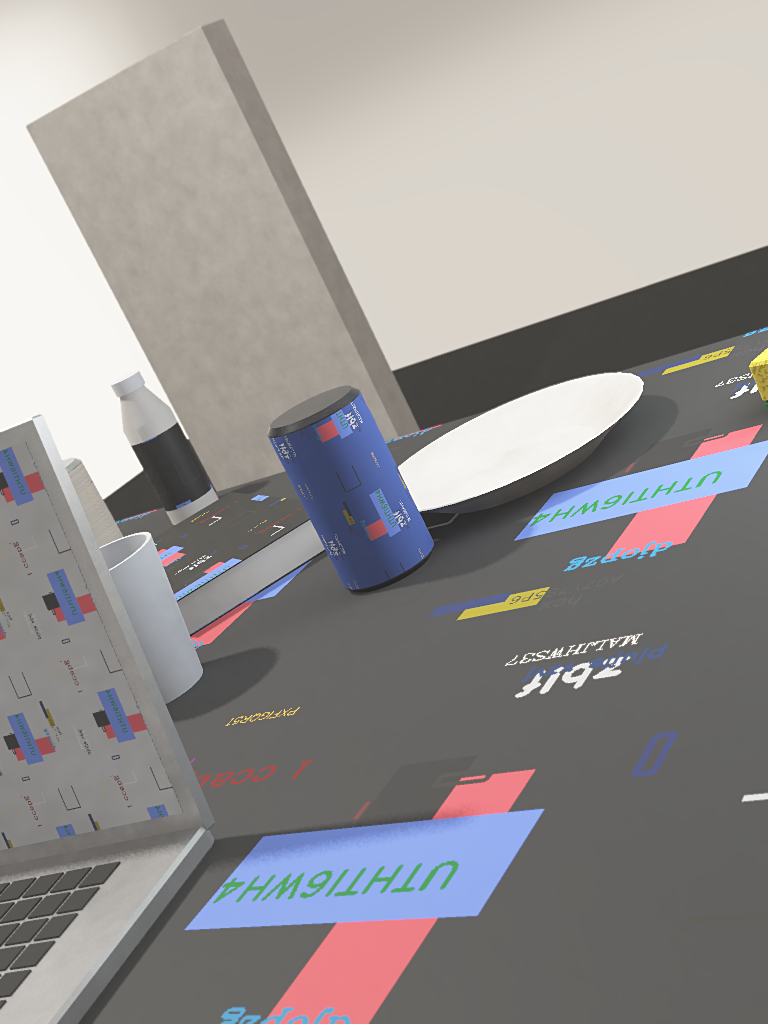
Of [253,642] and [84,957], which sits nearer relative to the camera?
[84,957]

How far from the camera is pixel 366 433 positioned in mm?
930

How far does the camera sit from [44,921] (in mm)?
686

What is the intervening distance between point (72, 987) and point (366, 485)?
0.397 m

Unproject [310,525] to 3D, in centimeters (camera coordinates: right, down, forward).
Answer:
(-5.4, 1.0, 108.3)

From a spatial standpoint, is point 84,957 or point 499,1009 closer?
point 499,1009

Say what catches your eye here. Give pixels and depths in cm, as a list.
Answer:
- bottle (162, 449): 136.5 cm
- can (351, 489): 92.7 cm

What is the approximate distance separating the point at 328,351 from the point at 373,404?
0.193 m

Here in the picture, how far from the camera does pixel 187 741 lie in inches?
33.68

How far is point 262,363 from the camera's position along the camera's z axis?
4.242 metres

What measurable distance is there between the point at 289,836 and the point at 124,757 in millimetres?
94

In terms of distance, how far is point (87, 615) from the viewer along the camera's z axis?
699 mm

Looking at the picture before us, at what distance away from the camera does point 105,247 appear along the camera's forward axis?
4319 millimetres

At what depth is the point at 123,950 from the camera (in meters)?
0.640

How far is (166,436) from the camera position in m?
1.366

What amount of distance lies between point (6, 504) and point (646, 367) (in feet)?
1.978

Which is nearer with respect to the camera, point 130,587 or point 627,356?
point 130,587

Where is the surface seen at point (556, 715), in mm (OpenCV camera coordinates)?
(79, 93, 673)
